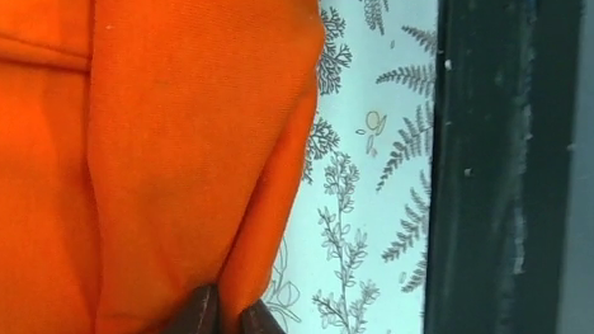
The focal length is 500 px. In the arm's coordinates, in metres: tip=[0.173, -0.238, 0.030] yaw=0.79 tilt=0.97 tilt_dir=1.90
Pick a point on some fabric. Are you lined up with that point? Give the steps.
Fabric: at (74, 113)
Spot straight below the gripper: (211, 297)
Offset right in the picture ≈ -0.044 m
Offset up in the picture ≈ 0.053 m
Picture right, in the arm's axes = (cos(yaw), sin(yaw)) = (cos(0.79), sin(0.79)) = (0.704, 0.710)
Picture up, in the arm's axes = (-sin(yaw), cos(yaw)) = (-0.710, 0.704)
Move = offset right * picture right + offset up * picture up = -0.044 * (0.704, 0.710) + 0.053 * (-0.710, 0.704) = (-0.069, 0.006) m
Target = tip + move = (0.173, -0.238) + (-0.069, 0.006) = (0.104, -0.232) m
Distance to move = sqrt((-0.069)^2 + 0.006^2) = 0.069 m
Lined up (within 0.02 m)? 0.069 >= 0.02, so no
